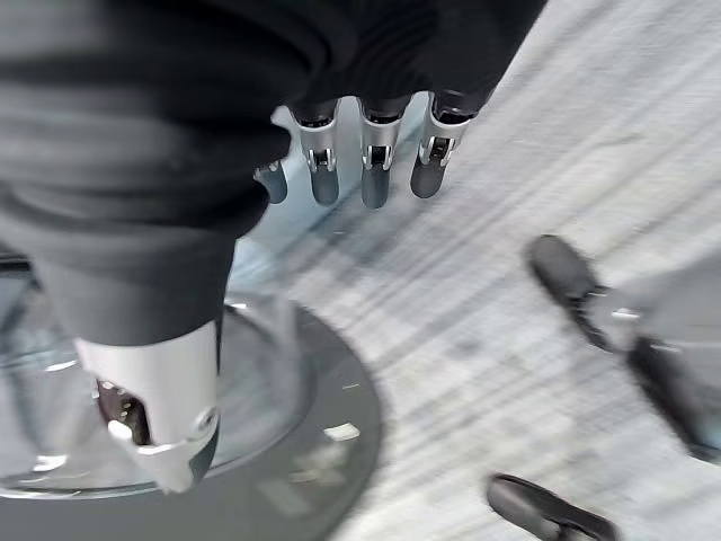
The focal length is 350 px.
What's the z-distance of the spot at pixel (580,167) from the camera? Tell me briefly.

Roughly 0.513 meters from the viewpoint.

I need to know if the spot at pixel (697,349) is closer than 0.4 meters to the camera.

Yes

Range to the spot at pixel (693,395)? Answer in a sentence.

The camera is 0.211 meters from the spot at pixel (693,395).

